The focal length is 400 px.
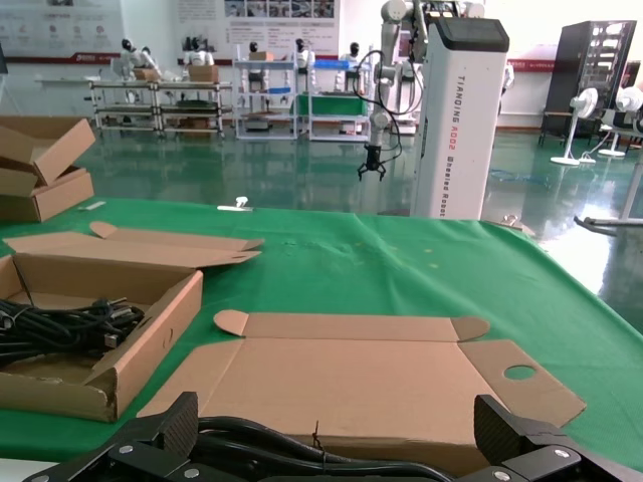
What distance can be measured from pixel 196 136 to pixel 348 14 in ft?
7.050

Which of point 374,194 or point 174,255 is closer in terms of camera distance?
point 174,255

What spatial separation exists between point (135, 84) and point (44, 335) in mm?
4449

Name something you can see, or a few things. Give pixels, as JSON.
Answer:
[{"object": "cable", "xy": [291, 455]}]

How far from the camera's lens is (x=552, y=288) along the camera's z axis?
1.884ft

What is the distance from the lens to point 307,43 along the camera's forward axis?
440.7 centimetres

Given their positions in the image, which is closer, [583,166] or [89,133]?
[89,133]

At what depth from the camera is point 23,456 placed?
0.297 metres

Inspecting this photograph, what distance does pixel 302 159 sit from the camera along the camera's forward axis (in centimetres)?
366.8

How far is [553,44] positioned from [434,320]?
5.192 meters

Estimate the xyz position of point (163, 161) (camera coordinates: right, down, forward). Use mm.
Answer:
(-1389, -706, 3405)

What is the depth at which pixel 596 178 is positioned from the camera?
3.496 meters

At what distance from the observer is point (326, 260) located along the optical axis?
630mm

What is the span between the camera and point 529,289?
57.0cm

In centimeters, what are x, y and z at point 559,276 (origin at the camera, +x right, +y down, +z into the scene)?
(36.8, 5.4, 60.9)

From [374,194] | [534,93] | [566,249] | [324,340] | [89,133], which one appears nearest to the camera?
[324,340]

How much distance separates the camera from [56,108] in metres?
4.417

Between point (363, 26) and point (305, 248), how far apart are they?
4435mm
